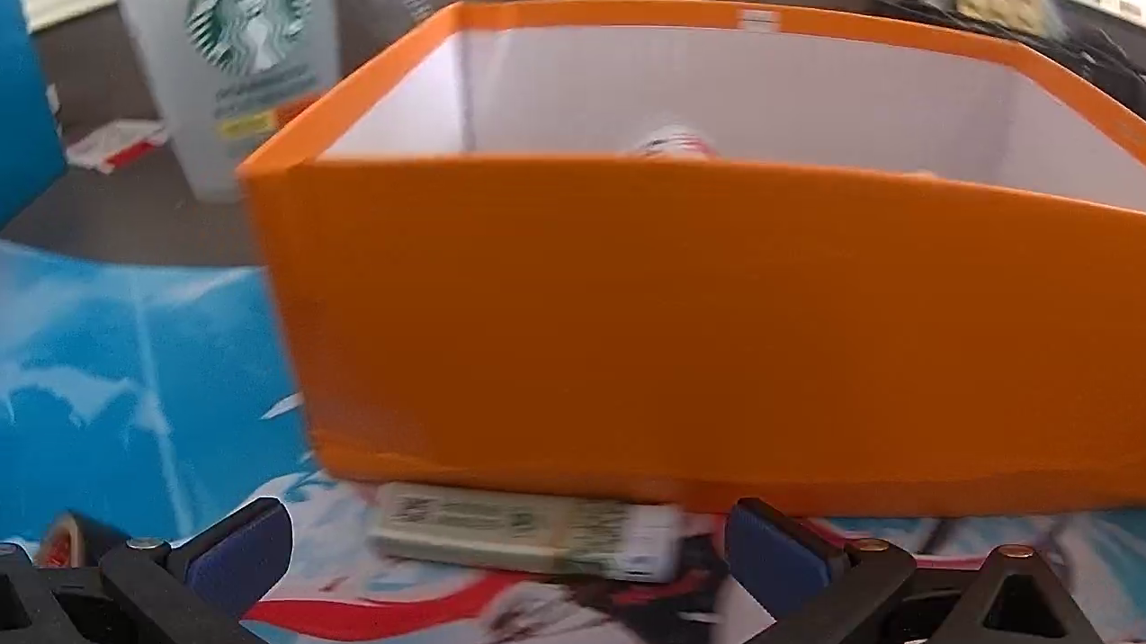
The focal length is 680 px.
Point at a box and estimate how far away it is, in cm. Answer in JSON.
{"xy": [710, 332], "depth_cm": 14.0}
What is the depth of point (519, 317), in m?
0.148
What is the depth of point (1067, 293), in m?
0.113
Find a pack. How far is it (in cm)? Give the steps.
Position in the image: (530, 527)
Opposite edges: (371, 521), (680, 545)
Span in the image = sqrt((680 - 371)^2 + (545 - 521)^2) = 310 px
Physical span ≈ 8.4 cm
Depth = focal length * physical span / span in the image = 680 * 8.4 / 310 = 18.4 cm
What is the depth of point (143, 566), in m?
0.076
